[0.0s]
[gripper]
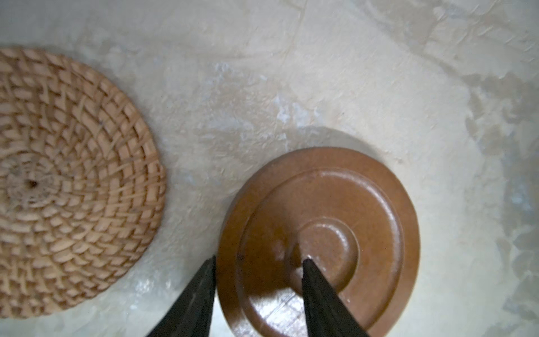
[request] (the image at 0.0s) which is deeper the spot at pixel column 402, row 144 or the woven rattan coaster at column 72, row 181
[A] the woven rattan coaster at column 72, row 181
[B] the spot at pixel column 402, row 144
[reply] B
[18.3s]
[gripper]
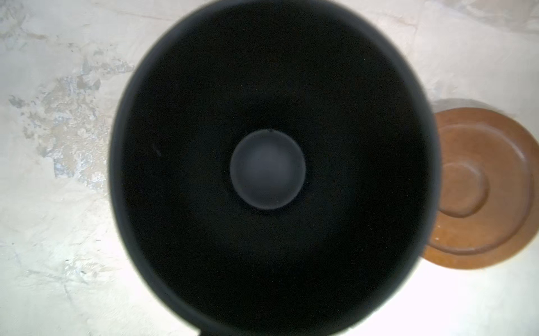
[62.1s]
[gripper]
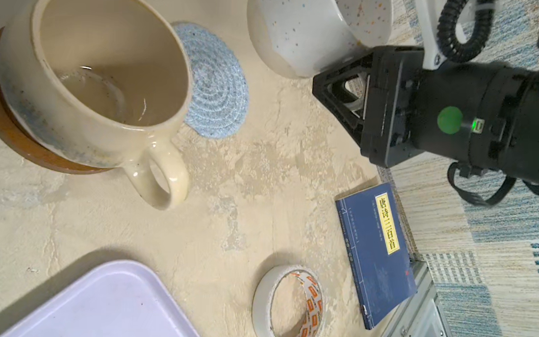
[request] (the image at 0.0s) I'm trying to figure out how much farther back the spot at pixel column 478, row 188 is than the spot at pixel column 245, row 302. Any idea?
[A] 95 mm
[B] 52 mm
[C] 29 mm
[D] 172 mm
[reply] C
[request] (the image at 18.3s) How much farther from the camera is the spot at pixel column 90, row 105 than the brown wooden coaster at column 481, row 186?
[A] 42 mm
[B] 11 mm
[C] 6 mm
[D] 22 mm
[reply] A
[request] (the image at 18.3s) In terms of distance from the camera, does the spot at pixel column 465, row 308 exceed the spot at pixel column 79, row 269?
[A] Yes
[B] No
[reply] B
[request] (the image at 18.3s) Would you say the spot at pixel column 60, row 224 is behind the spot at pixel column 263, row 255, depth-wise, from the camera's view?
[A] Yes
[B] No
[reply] A
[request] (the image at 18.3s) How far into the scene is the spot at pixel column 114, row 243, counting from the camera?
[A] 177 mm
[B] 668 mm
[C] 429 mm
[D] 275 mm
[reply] A
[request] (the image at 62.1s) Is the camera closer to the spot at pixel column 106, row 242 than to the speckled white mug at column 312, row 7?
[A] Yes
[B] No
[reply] B
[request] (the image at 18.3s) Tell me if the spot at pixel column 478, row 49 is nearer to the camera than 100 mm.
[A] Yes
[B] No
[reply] B
